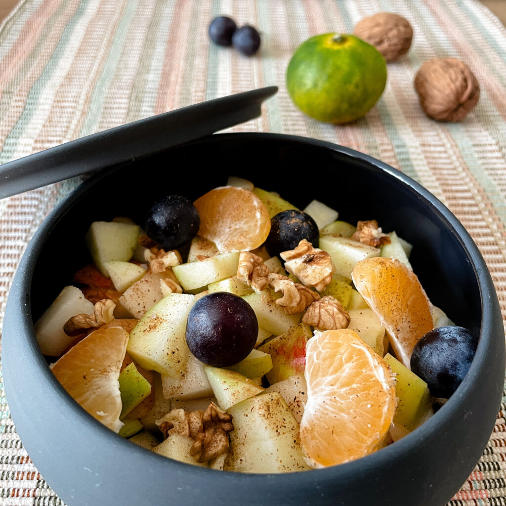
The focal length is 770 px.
Give the depth of the pear chunk near <162, 336> relative to the camera.
A: 24 cm
B: 6 cm
C: 15 cm
D: 10 cm
A: 24 cm
Give the depth of the dark purple grape near <222, 329> relative to the camera.
A: 23 cm
B: 33 cm
A: 23 cm
Quick one: depth of the shelled walnut piece near <200, 429>?
A: 23 cm
B: 14 cm
C: 9 cm
A: 23 cm
Estimate depth: the diced apple chunk near <264, 437>.
A: 33 cm
B: 22 cm
B: 22 cm
So how far away from us is the orange citrus segment near <345, 399> in this picture?
A: 45 cm
B: 22 cm
C: 10 cm
B: 22 cm
